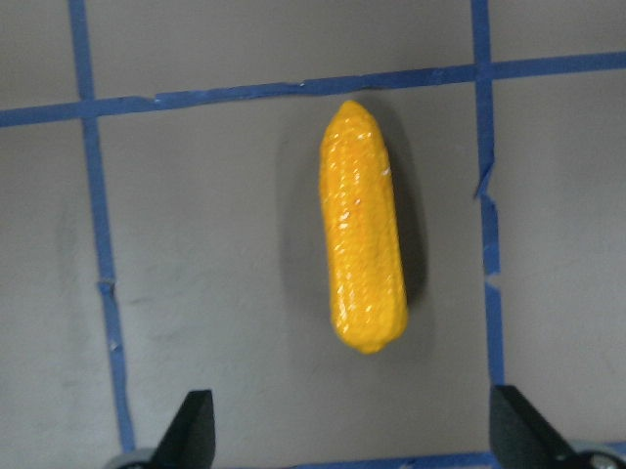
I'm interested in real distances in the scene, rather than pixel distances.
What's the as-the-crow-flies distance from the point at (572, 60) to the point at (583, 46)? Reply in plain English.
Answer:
The vector from the point at (572, 60) to the point at (583, 46) has a length of 10 millimetres.
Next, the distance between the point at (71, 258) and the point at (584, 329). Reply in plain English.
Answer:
Measured in 3D, the distance from the point at (71, 258) to the point at (584, 329) is 321 millimetres.
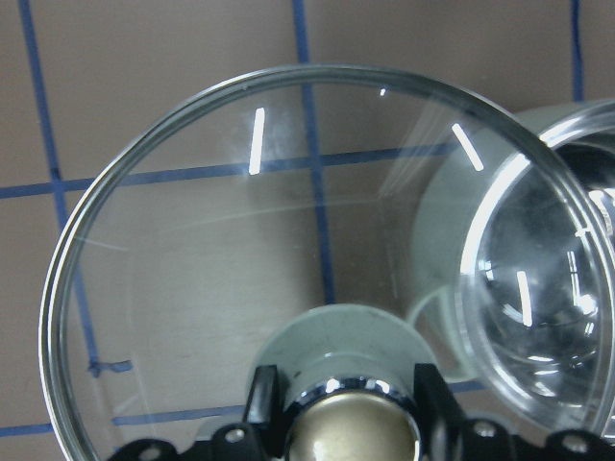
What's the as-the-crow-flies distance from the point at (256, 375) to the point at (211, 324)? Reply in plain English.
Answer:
The vector from the point at (256, 375) to the point at (211, 324) has a length of 299 millimetres.
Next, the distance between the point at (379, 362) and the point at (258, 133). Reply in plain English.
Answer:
Measured in 3D, the distance from the point at (379, 362) to the point at (258, 133) is 300 millimetres.
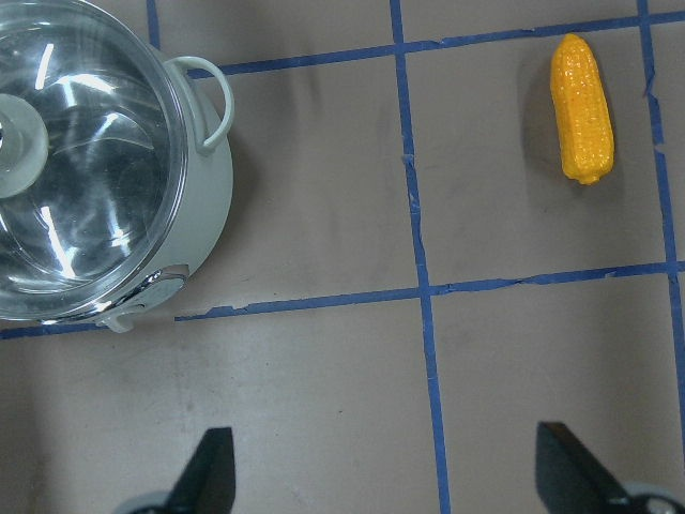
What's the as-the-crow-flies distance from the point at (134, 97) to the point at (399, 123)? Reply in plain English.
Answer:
The vector from the point at (134, 97) to the point at (399, 123) has a length of 242 millimetres.
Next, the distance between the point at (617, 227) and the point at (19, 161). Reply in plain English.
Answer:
Measured in 3D, the distance from the point at (617, 227) to the point at (19, 161) is 501 millimetres.
